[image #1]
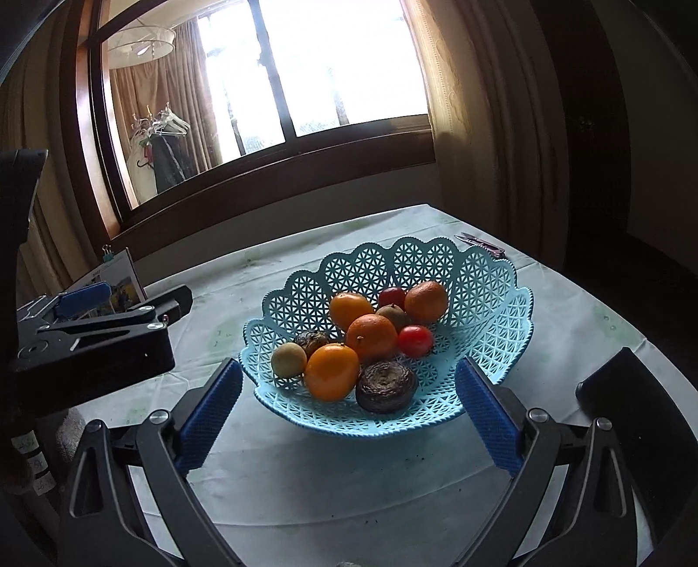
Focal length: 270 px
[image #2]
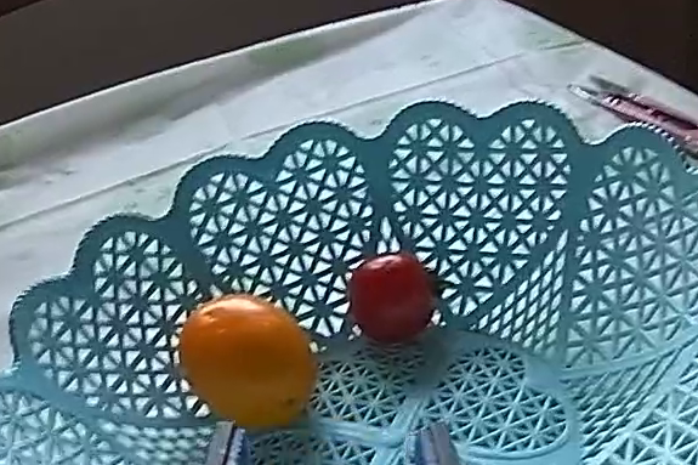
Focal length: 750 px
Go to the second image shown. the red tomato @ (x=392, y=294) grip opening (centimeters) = 2.8
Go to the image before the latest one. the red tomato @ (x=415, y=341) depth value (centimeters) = 19.0
